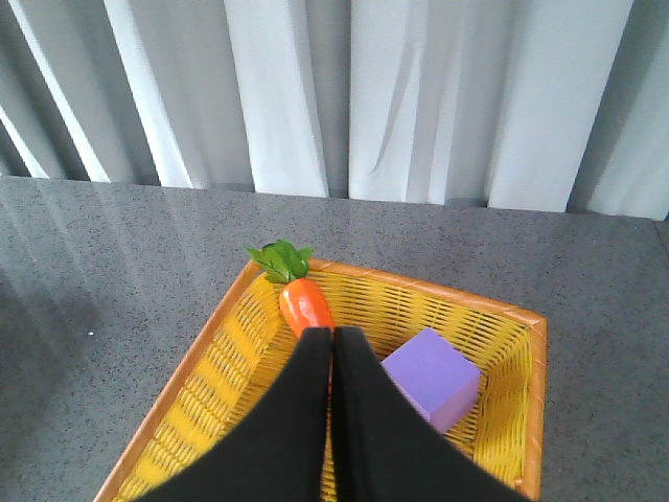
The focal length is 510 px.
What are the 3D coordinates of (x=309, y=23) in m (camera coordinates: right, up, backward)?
(-0.022, 0.225, -0.541)

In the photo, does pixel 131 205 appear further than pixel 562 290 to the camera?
Yes

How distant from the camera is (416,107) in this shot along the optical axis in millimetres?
570

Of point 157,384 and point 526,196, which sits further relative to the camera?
point 526,196

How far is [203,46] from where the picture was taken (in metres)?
0.594

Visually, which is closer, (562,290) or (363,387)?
(363,387)

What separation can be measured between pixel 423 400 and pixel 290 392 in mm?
350

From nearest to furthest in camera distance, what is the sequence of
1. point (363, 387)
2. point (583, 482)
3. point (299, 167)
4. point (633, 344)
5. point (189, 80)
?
1. point (363, 387)
2. point (583, 482)
3. point (633, 344)
4. point (189, 80)
5. point (299, 167)

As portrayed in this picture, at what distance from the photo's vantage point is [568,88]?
0.539 meters

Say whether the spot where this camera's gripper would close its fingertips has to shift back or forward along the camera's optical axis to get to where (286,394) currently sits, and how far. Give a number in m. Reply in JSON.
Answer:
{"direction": "back", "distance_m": 0.033}

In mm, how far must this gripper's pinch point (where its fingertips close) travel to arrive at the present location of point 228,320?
375

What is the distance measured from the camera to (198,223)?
2.197 feet

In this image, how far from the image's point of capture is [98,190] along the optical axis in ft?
2.355

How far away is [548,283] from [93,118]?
0.590 m

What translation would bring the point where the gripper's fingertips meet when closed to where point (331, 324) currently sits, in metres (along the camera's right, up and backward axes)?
(-0.002, -0.049, -0.369)

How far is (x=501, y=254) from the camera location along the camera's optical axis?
612 mm

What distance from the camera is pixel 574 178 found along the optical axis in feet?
2.029

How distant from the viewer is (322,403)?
0.270 feet

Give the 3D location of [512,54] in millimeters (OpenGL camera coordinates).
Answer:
(189, 191, -539)

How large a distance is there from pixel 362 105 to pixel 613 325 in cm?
35.6

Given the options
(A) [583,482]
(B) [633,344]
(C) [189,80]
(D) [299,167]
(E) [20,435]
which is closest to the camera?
(A) [583,482]

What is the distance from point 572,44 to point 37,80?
623 millimetres

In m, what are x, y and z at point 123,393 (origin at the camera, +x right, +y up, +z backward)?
(-0.201, -0.150, -0.502)

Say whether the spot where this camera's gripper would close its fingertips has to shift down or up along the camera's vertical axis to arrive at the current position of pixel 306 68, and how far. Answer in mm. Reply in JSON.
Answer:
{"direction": "up", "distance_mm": 213}

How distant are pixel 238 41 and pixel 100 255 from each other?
0.304m

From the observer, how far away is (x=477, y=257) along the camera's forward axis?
610 millimetres

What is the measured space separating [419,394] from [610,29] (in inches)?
15.03
